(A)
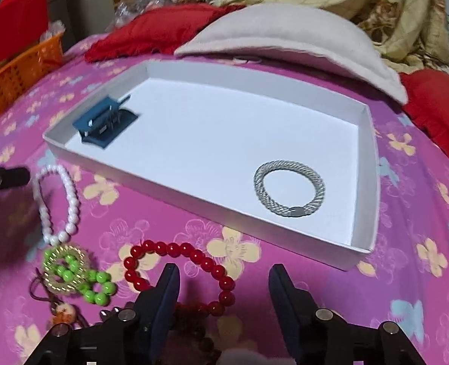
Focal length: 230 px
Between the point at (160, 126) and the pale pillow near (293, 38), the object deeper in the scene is the pale pillow near (293, 38).
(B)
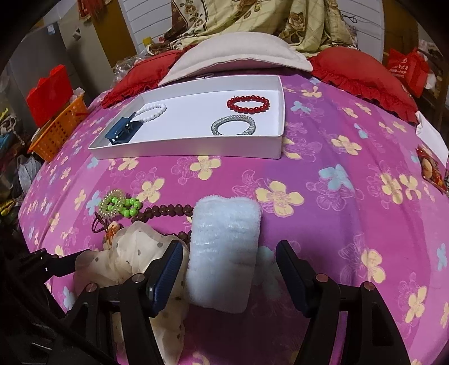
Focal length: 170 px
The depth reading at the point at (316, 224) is 13.6 cm.
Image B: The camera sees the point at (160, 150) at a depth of 21.0 cm.
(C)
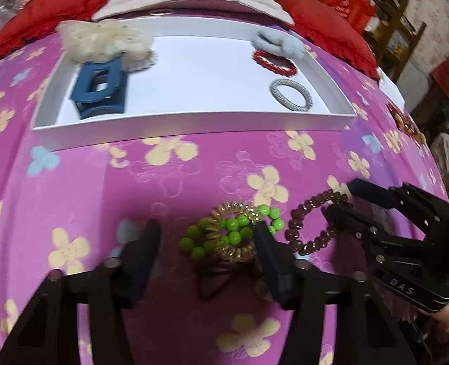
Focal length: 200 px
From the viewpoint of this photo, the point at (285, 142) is 19.3 cm away.
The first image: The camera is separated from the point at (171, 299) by 9.4 cm.
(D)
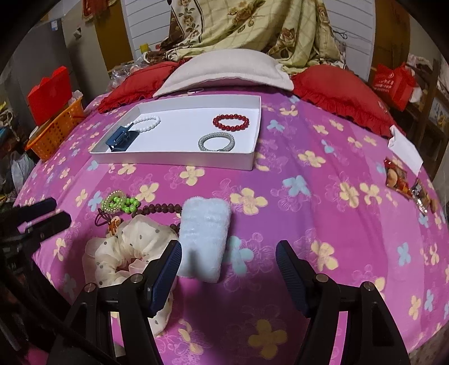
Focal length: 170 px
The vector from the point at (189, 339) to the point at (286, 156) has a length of 27.2 cm.
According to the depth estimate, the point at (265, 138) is 28.1 cm from the camera.
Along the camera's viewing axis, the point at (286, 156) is 25.2 cm out.
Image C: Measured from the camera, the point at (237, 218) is 13.8 cm away.
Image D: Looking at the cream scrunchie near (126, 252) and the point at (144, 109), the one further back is the point at (144, 109).
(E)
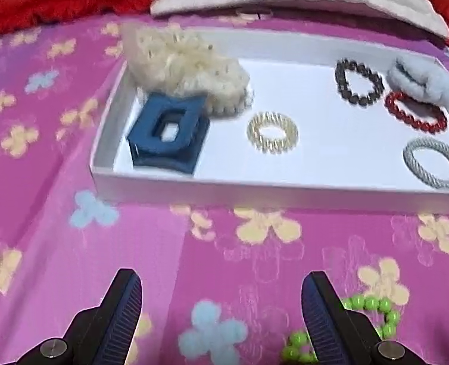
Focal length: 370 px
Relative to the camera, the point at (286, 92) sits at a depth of 33.9 cm.
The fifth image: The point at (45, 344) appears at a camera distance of 7.3 cm.
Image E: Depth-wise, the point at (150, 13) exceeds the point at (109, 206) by 21.8 cm.
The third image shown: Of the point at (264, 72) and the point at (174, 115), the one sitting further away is the point at (264, 72).
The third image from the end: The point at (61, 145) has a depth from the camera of 12.7 cm.
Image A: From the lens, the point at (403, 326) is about 10.5 cm away.
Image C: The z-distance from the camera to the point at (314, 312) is 5.4 cm.
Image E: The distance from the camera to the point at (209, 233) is 23.2 cm.
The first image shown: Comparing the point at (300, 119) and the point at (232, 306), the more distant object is the point at (300, 119).
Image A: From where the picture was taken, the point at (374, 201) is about 14.5 cm away.
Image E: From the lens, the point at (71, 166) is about 26.0 cm away.
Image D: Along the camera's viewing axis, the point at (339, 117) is 32.9 cm out.
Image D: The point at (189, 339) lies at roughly 12.4 cm from the camera.
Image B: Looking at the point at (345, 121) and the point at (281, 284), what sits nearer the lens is the point at (281, 284).
